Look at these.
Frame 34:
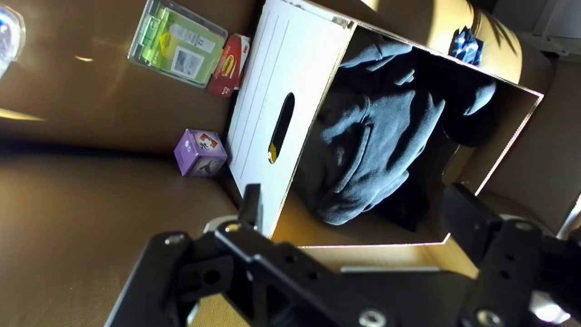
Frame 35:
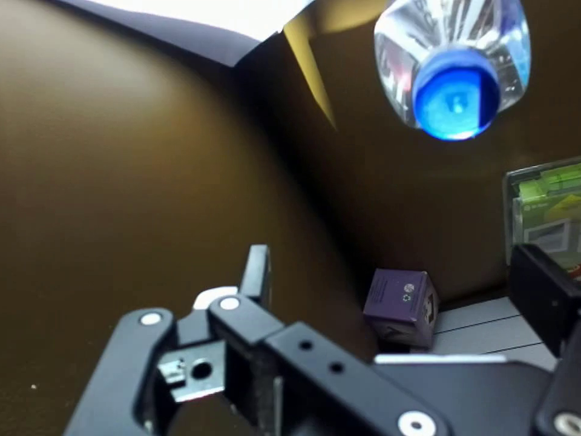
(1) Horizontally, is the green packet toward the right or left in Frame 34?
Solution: left
